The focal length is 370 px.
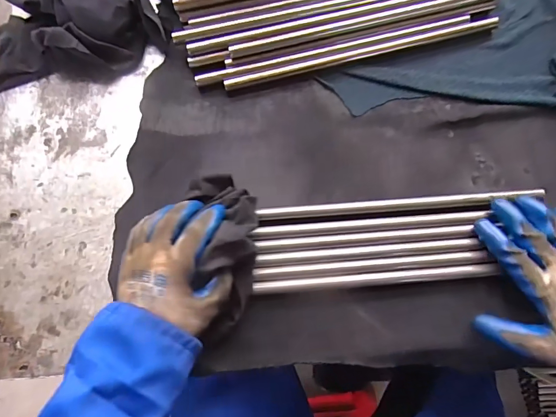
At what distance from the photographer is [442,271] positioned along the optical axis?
15.34 inches

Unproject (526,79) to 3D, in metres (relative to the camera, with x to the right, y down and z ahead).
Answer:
(0.302, -0.157, 0.450)

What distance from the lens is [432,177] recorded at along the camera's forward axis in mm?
417

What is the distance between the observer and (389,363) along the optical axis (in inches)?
14.43

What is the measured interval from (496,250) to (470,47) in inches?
10.42

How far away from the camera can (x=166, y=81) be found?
452 millimetres

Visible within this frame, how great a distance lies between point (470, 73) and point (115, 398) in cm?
50.4

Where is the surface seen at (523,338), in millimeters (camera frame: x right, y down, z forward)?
(219, 116, 330)

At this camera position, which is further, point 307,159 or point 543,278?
point 307,159

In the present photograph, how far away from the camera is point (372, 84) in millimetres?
450

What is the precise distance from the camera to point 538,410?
849 millimetres

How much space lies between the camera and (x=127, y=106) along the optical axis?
441 millimetres

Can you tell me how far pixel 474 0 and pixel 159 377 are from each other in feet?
1.783

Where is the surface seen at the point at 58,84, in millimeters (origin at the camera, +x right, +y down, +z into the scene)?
(-265, -150, 447)

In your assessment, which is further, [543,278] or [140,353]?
[543,278]

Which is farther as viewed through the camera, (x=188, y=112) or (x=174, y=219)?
(x=188, y=112)

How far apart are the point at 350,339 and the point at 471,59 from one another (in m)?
0.370

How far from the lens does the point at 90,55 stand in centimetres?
42.6

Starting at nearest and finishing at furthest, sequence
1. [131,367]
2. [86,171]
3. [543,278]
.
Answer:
1. [131,367]
2. [543,278]
3. [86,171]

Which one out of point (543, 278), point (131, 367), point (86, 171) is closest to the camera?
point (131, 367)

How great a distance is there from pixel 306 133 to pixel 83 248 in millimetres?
277

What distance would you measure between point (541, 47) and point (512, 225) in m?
0.258

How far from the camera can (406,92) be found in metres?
0.449
